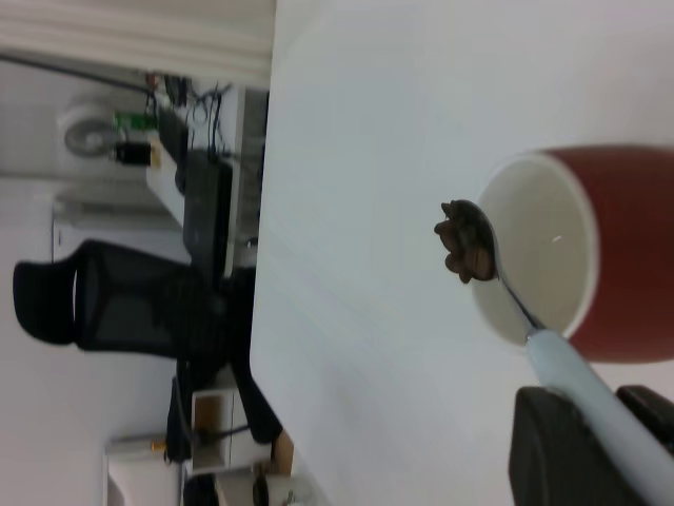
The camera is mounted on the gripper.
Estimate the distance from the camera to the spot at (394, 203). About 53.4 centimetres.
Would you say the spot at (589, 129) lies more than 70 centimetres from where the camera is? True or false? False
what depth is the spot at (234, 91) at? The depth is 134.7 centimetres.
